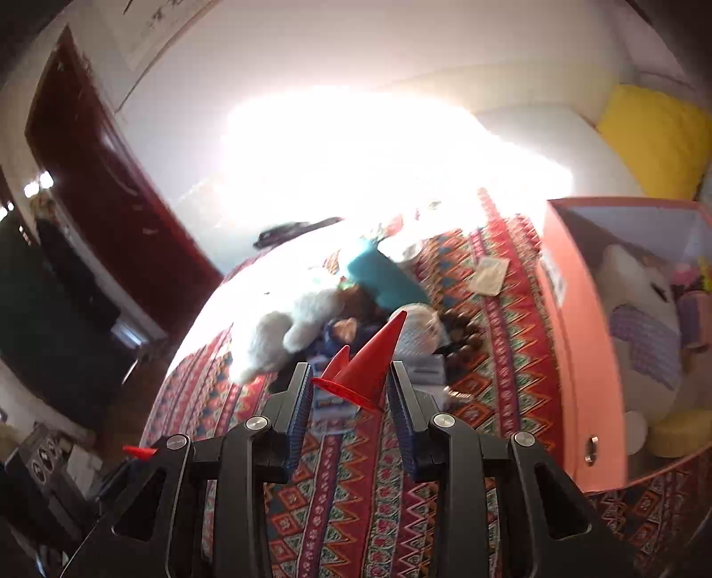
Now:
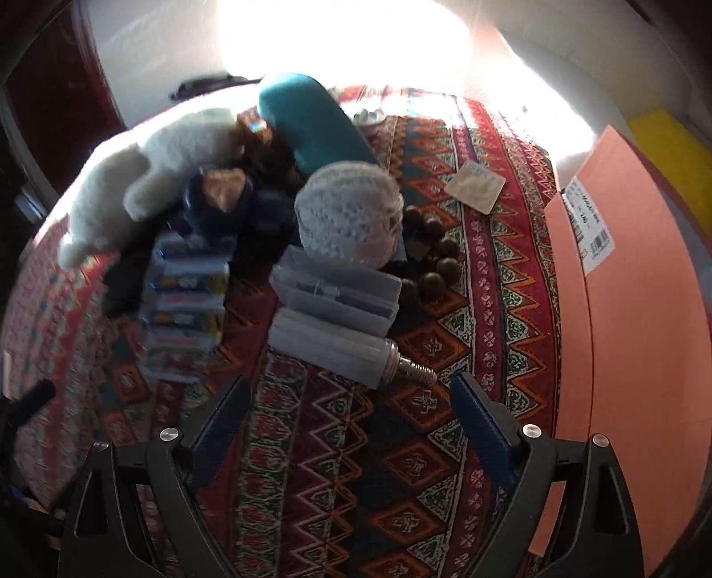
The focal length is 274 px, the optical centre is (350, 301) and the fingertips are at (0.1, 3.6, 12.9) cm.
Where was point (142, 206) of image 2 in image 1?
[297, 345]
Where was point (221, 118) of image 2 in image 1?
[326, 285]
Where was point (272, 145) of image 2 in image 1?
[361, 296]
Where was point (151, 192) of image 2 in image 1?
[300, 336]
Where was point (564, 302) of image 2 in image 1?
[554, 331]
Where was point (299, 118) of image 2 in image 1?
[372, 281]
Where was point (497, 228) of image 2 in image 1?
[505, 301]
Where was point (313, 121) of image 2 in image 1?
[383, 279]
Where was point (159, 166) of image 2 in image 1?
[299, 321]
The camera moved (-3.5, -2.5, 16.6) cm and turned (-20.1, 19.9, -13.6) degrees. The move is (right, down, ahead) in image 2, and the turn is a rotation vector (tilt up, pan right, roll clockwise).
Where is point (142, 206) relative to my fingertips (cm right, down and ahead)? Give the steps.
Match in image 1: (297, 345)
Lens distortion: too large to triangulate
Depth ~ 15.6 cm
Right of the camera ~ -16.0 cm
Down from the camera ~ -7.4 cm
Offset = (right, down, depth) - fingertips = (-16.0, -7.4, 15.6) - (0.1, 3.6, 12.9) = (-16.1, -11.0, 2.7) cm
Between the fingers? no
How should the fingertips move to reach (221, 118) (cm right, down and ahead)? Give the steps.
Match in image 1: (326, 285)
Lens distortion: too large to triangulate
Depth ~ 17.1 cm
Right of the camera ~ -10.7 cm
Down from the camera ~ -15.3 cm
Offset = (right, down, depth) - fingertips = (-10.7, -15.3, 17.1) - (0.1, 3.6, 12.9) = (-10.8, -18.9, 4.2) cm
Between the fingers? no
